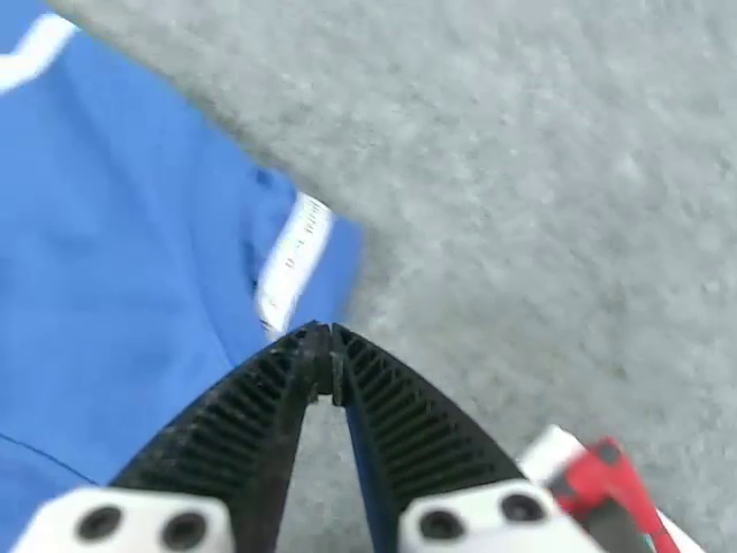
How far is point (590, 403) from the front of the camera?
23.5cm

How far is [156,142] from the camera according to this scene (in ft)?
0.60

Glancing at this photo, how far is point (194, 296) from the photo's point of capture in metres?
0.19

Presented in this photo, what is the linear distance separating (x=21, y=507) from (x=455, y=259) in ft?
0.63

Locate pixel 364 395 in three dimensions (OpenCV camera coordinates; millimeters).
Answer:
(1, 26, 106)

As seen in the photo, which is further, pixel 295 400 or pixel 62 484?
pixel 62 484

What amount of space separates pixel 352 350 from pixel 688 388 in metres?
0.20

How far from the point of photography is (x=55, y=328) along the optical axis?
187 mm

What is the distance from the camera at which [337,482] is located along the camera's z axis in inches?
8.55

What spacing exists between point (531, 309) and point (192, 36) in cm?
16.6

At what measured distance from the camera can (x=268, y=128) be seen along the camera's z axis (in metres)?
0.19

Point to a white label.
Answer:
(289, 265)

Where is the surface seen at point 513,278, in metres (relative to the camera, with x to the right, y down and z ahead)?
(0.063, 0.004, 0.217)

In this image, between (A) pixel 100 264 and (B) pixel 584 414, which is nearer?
(A) pixel 100 264

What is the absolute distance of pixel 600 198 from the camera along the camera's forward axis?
0.22 m

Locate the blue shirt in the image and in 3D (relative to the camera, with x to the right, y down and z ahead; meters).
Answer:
[116,230], at (-0.086, -0.013, 0.185)

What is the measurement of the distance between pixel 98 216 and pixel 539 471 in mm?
203

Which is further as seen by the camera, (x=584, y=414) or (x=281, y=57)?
(x=584, y=414)

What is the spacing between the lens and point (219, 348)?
0.650 feet
